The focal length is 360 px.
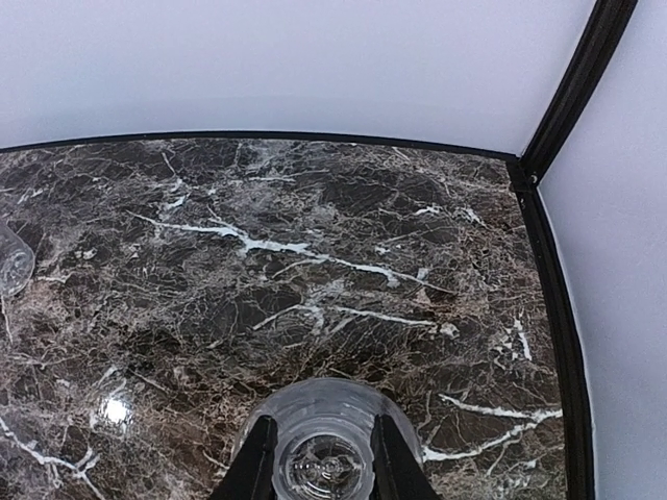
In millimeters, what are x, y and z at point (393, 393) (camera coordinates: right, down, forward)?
(53, 107, 251)

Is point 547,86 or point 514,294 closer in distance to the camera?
point 514,294

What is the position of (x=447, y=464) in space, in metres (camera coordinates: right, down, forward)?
(0.092, 0.157, 0.221)

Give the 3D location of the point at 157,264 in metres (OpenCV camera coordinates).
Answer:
(-0.152, 0.012, 0.305)

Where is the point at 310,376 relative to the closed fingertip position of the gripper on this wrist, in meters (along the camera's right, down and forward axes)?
(-0.010, 0.042, 0.163)

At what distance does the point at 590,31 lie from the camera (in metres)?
0.252

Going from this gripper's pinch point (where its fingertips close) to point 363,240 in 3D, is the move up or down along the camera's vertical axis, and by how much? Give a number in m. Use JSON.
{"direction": "up", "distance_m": 0.062}

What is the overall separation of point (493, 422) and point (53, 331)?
1.283 ft

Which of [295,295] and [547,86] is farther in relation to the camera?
[547,86]

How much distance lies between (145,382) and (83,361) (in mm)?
66

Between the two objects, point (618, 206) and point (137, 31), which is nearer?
point (618, 206)

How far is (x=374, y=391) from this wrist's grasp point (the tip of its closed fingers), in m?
0.167

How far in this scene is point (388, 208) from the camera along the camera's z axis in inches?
13.56

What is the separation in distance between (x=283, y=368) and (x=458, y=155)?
305 millimetres

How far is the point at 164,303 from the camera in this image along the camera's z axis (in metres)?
0.284

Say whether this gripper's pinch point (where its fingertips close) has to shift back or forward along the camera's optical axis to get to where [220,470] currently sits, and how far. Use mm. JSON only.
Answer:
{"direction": "forward", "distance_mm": 122}

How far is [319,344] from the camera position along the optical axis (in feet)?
0.890

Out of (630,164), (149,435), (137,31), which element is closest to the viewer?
(149,435)

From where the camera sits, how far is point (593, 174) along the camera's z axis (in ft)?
1.017

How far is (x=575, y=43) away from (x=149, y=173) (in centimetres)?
50.3

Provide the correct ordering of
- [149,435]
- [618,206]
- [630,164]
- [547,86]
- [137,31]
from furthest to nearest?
[547,86]
[137,31]
[618,206]
[630,164]
[149,435]

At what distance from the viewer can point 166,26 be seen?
304mm

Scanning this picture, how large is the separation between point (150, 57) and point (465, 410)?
47.1 cm

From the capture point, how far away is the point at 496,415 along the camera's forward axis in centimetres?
23.9

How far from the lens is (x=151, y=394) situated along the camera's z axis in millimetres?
243

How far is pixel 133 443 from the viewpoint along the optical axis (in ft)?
0.723

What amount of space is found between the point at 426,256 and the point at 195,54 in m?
0.324
